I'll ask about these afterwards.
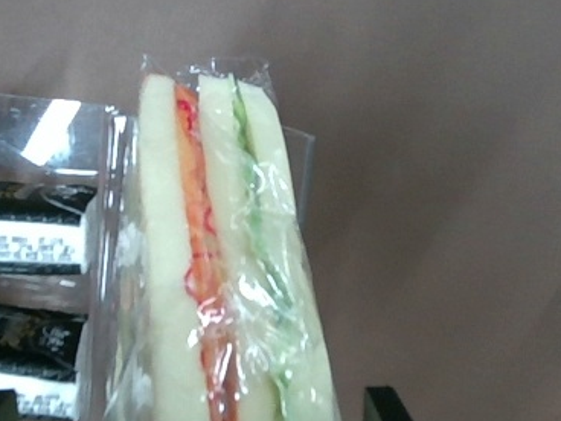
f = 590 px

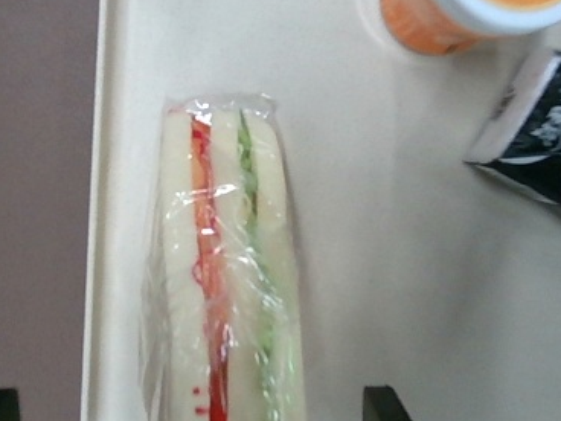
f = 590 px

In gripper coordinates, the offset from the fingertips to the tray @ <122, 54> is thirty-nine millimetres left, ninety-nine millimetres up and one hundred eleven millimetres forward.
